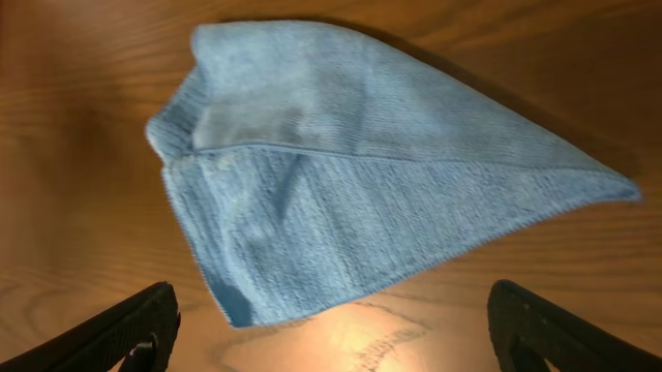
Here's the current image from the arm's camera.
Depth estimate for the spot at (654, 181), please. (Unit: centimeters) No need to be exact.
17
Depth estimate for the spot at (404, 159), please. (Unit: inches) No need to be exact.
8
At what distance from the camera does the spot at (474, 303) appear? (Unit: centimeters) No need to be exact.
21
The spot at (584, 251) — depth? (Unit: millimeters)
182
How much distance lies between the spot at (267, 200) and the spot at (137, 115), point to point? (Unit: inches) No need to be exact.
8
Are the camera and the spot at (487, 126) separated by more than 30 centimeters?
no
